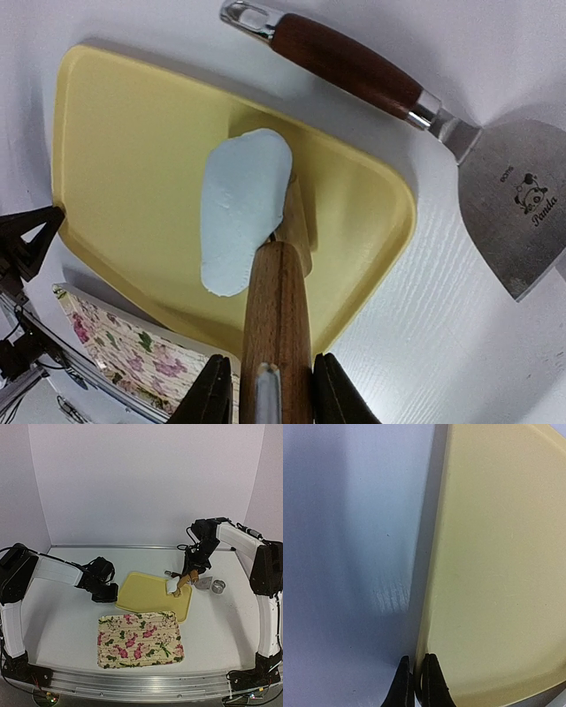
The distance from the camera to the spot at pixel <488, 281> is 6.3 inches.
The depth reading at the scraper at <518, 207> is 4.9 inches.
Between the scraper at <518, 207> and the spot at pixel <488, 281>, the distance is 2.4 inches.
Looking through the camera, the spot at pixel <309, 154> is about 6.9 inches away.
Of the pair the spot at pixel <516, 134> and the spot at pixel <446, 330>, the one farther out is the spot at pixel <446, 330>.
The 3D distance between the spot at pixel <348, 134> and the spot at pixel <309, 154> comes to 1.0 inches.
